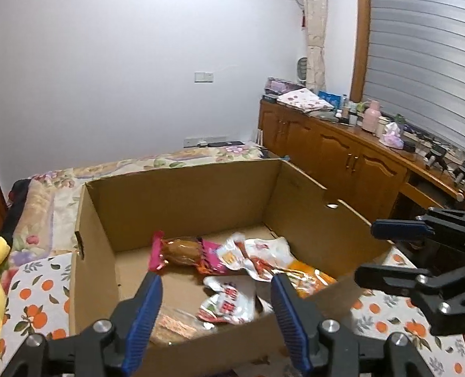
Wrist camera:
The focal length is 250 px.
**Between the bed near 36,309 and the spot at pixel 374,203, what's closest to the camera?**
The bed near 36,309 is closest.

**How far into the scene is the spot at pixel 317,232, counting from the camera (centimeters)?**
About 33.3 centimeters.

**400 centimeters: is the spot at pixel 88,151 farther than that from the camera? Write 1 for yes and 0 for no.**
0

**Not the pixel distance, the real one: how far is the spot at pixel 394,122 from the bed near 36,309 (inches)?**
It comes to 70.2 inches.

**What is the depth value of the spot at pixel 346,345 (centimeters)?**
Around 6.2 centimeters.

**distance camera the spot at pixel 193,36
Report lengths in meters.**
1.752 meters.

